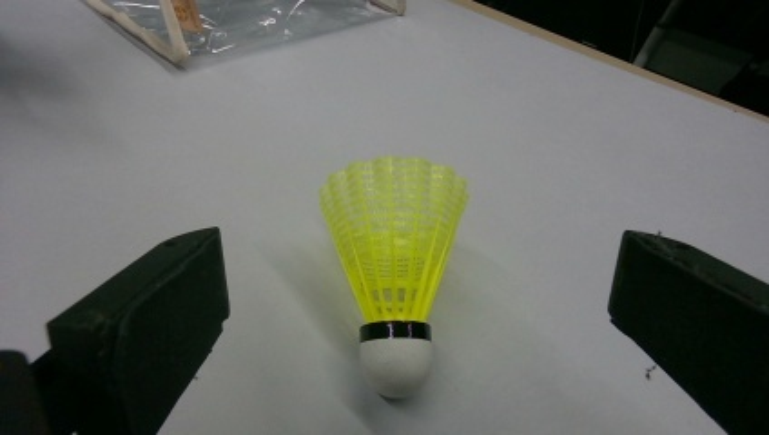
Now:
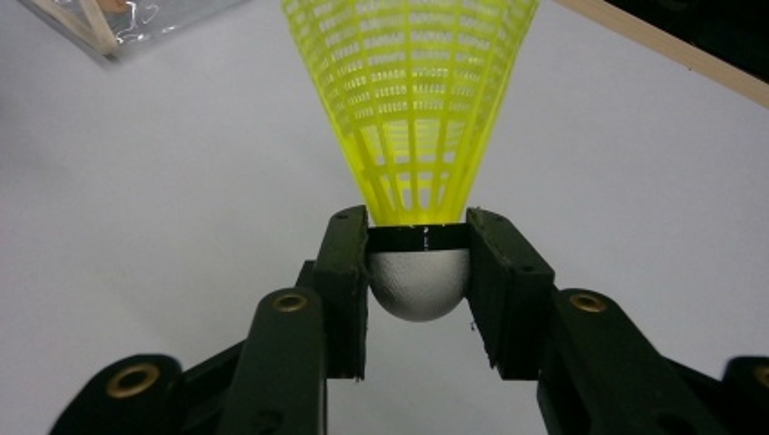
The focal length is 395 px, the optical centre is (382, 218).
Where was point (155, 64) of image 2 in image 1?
[218, 74]
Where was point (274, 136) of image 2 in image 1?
[322, 134]
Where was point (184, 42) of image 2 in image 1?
[246, 62]
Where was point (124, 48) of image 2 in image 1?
[192, 59]
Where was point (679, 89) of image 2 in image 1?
[732, 128]
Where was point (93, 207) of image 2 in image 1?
[138, 174]
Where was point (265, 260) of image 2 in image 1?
[303, 234]
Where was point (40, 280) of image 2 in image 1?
[72, 230]
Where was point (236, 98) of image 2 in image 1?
[289, 103]
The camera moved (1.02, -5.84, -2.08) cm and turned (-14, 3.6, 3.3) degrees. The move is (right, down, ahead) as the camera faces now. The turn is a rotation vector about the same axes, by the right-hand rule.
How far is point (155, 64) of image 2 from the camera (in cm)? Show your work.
Same point in image 1: (218, 74)
Lens distortion: small
Without the rotation = (218, 74) rotated by (14, -3.6, -3.3) degrees = (151, -43)
Disparity in y = -43 − 64 = -107 px
Pixels from centre = -43 − 218 = -261 px
Depth = (focal length × move down − pixels from centre × move ahead) ÷ disparity = (395 × (-5.84) − (-261) × (-2.08)) ÷ (-107) = (-2306.8 − 542.88) ÷ (-107) = -2849.68 ÷ (-107) = 26.6 cm
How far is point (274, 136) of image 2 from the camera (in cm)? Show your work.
Same point in image 1: (322, 134)
Lens distortion: small
Without the rotation = (322, 134) rotated by (14, -3.6, -3.3) degrees = (282, 28)
Disparity in y = 28 − 136 = -108 px
Pixels from centre = 28 − 218 = -190 px
Depth = (focal length × move down − pixels from centre × move ahead) ÷ disparity = (395 × (-5.84) − (-190) × (-2.08)) ÷ (-108) = (-2306.8 − 395.2) ÷ (-108) = -2702 ÷ (-108) = 25.0 cm
